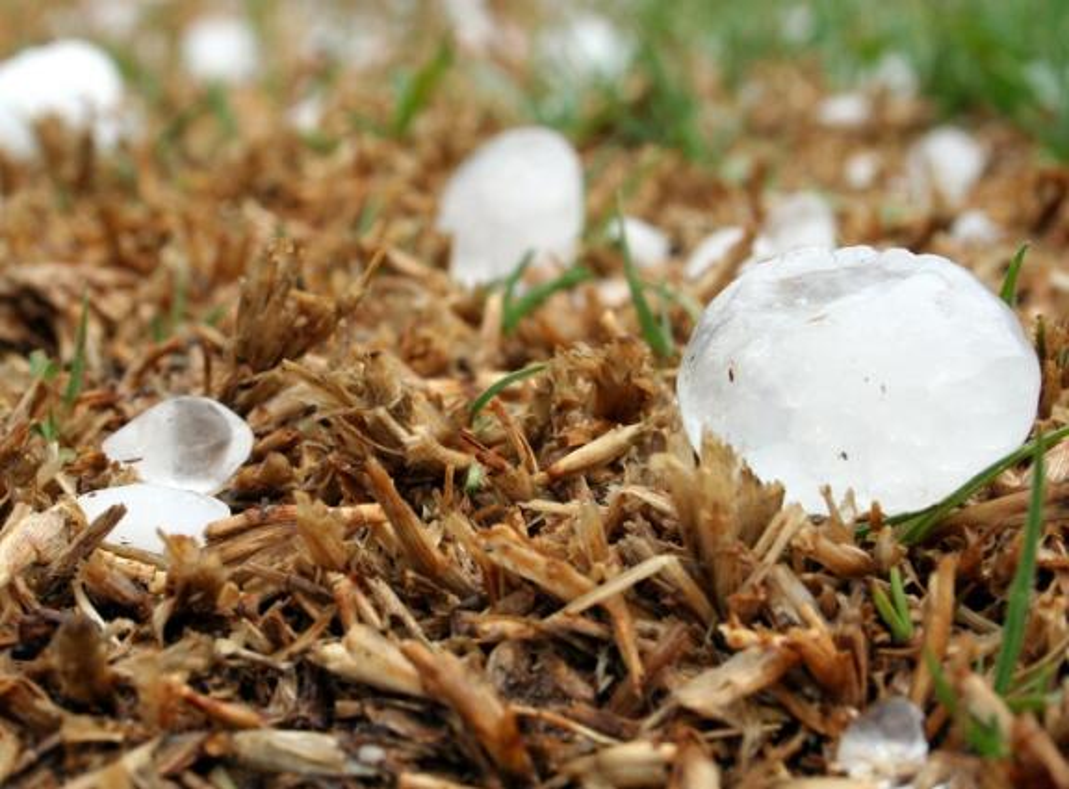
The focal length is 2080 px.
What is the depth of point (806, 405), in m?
0.238
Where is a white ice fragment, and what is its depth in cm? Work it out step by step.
Pixel: (860, 374)
Endpoints: (682, 366), (1038, 388)
Span in the image = √((1038 - 682)² + (388 - 366)²) = 357 px
Physical span ≈ 4.1 cm
Depth = focal length · physical span / span in the image = 2080 · 4.1 / 357 = 23.9 cm
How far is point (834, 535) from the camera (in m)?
0.237
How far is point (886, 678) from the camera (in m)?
0.228
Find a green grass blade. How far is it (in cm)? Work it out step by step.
Pixel: (1021, 580)
Endpoints: (1003, 695), (1042, 435)
Span in the image = √((1042 - 1003)² + (695 - 435)²) = 263 px
Physical span ≈ 2.7 cm
Depth = focal length · physical span / span in the image = 2080 · 2.7 / 263 = 21.4 cm
